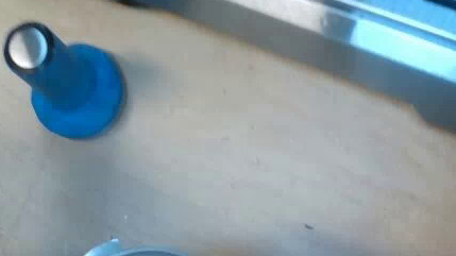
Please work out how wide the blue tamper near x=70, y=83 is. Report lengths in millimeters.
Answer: 47 millimeters.
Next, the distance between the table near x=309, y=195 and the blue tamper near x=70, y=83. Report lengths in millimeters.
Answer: 130 millimeters.
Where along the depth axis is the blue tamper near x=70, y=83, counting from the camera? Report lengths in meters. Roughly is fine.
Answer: 0.31 meters.
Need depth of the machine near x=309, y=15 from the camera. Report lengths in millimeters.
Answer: 280 millimeters.
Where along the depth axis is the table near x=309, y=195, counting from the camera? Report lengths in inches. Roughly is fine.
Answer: 13 inches.
